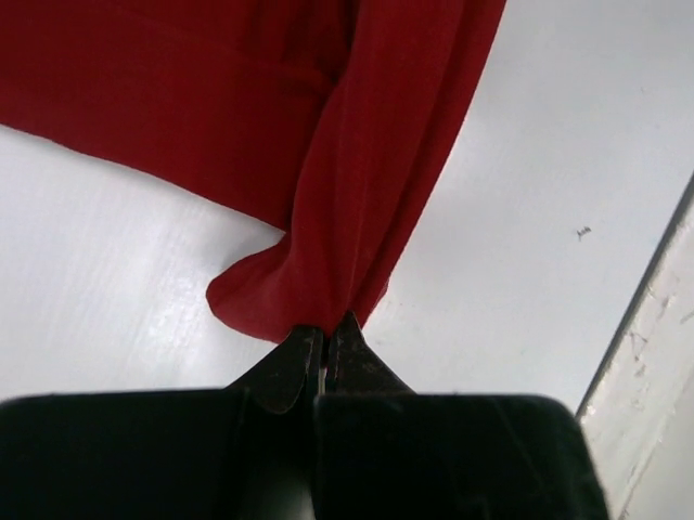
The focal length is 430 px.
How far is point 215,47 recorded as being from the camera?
0.786 ft

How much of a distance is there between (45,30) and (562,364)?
1.346 ft

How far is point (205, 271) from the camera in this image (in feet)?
0.902

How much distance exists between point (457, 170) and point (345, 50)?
11.2 centimetres

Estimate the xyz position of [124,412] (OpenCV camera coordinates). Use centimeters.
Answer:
(-1.8, 1.1, 3.3)

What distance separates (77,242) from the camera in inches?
10.08

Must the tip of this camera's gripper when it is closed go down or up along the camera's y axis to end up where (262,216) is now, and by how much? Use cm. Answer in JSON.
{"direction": "up", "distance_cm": 4.8}

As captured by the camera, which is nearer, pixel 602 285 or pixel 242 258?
pixel 242 258

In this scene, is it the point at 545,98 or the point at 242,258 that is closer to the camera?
the point at 242,258

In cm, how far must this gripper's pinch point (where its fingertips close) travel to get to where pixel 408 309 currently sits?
16.7

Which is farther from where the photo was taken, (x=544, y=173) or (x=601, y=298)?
(x=601, y=298)

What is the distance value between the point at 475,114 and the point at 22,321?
32.3cm

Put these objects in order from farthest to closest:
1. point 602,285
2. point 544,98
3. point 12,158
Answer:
point 602,285 → point 544,98 → point 12,158

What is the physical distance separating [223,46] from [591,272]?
0.311 m

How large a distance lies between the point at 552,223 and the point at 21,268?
361 mm

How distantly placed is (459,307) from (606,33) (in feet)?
0.745

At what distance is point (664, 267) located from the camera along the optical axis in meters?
0.350

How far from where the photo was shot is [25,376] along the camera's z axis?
26.2 centimetres

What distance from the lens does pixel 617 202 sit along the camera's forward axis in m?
0.331

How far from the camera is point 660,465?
0.396m

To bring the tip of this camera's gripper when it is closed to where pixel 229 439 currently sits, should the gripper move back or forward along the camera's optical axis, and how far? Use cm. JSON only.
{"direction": "back", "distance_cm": 11.3}

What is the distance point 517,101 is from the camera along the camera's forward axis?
0.300m

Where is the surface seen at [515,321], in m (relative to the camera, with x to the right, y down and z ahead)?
(0.129, 0.043, 0.329)

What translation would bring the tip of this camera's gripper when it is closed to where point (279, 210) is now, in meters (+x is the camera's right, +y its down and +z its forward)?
(-0.039, -0.051, 0.117)

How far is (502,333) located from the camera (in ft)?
1.078

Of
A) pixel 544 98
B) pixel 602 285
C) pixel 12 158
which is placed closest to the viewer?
pixel 12 158

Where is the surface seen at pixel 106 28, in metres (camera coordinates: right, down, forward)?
(-0.131, -0.128, 0.227)
